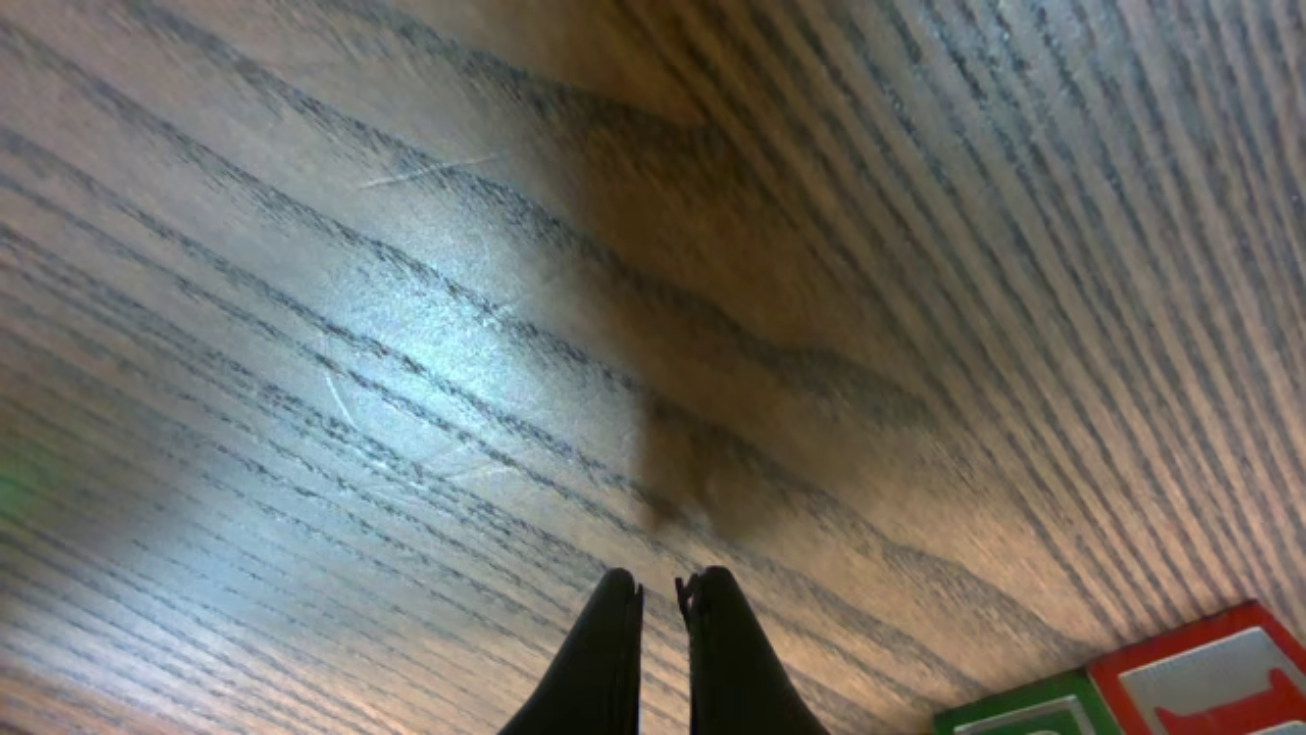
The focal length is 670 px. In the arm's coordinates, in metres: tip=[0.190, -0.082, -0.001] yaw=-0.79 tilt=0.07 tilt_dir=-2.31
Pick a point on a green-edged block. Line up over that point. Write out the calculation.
Green-edged block: at (1053, 705)
Spot straight below the gripper: (649, 544)
Gap right in the image ≈ 0.072 m
Gap up in the image ≈ -0.033 m
Image right, in the arm's axes = (cos(yaw), sin(yaw)) = (cos(-0.79), sin(-0.79)) = (0.704, -0.710)
Image up, in the arm's axes = (-sin(yaw), cos(yaw)) = (0.710, 0.704)
Move = gap right × image right + gap up × image up = 0.072 × (0.704, -0.710) + (-0.033) × (0.710, 0.704) = (0.027, -0.074) m
New position = tip + move = (0.190, -0.082) + (0.027, -0.074) = (0.217, -0.156) m
Length of the move = √(0.027² + (-0.074)²) = 0.079 m
Already lined up (within 0.02 m)? 0.079 ≥ 0.02, so no
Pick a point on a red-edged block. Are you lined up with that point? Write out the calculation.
Red-edged block: at (1209, 680)
Spot straight below the gripper: (649, 544)
Gap right in the image ≈ 0.090 m
Gap up in the image ≈ -0.019 m
Image right, in the arm's axes = (cos(yaw), sin(yaw)) = (cos(-0.79), sin(-0.79)) = (0.704, -0.710)
Image up, in the arm's axes = (-sin(yaw), cos(yaw)) = (0.710, 0.704)
Move = gap right × image right + gap up × image up = 0.090 × (0.704, -0.710) + (-0.019) × (0.710, 0.704) = (0.050, -0.077) m
New position = tip + move = (0.190, -0.082) + (0.050, -0.077) = (0.240, -0.159) m
Length of the move = √(0.050² + (-0.077)²) = 0.092 m
Lined up (within 0.02 m)? 0.092 ≥ 0.02, so no
